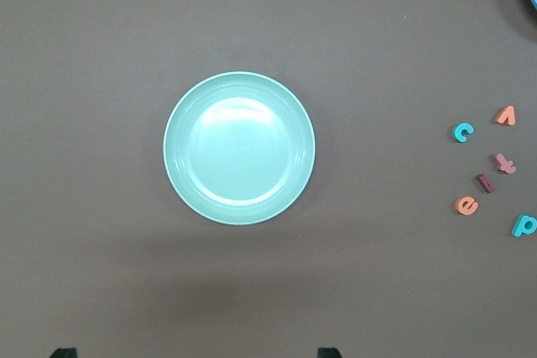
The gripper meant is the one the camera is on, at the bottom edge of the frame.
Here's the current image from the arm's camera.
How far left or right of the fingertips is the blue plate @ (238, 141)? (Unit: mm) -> Right 28 mm.
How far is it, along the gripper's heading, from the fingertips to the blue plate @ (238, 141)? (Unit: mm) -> Approximately 389 mm.
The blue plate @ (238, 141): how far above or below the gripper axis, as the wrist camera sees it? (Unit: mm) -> Up 112 mm.
